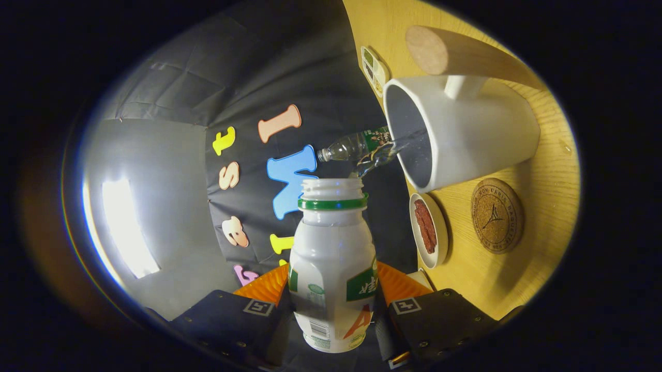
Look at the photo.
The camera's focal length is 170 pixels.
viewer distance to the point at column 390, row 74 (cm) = 25.2
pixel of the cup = column 465, row 134
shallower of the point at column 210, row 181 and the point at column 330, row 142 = point at column 330, row 142
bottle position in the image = column 333, row 268
